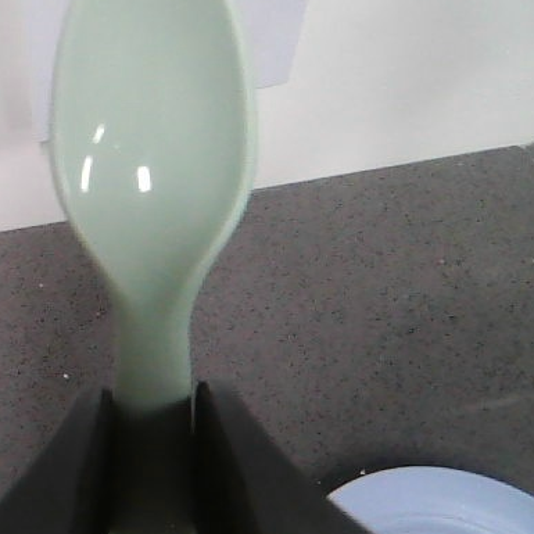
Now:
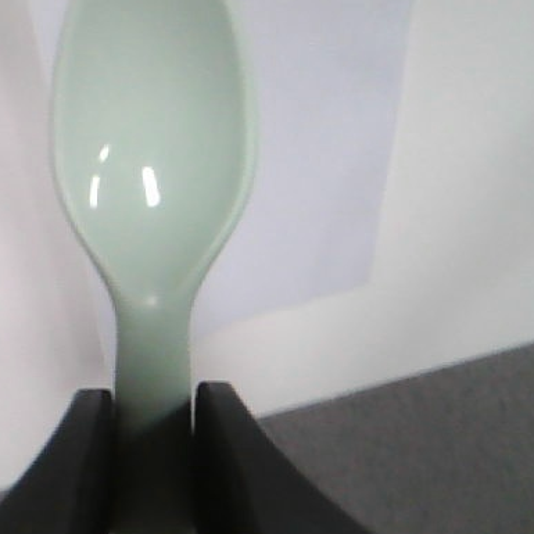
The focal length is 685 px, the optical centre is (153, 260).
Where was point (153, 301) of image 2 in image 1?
moved
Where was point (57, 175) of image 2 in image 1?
moved
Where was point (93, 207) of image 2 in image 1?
moved
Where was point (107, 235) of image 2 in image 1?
moved
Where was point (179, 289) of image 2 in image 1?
moved
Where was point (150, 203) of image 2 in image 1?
moved
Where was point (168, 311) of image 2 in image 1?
moved
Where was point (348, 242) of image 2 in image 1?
[281, 54]
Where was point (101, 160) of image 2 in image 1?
moved
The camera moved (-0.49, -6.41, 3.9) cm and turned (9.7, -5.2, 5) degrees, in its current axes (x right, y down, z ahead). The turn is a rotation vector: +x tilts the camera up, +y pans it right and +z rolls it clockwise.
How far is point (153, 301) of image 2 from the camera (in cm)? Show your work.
Same point in image 1: it moved, so can't triangulate
Depth by eye: about 11.3 cm
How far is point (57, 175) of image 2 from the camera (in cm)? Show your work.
Same point in image 1: it moved, so can't triangulate
Depth by eye: about 11.6 cm
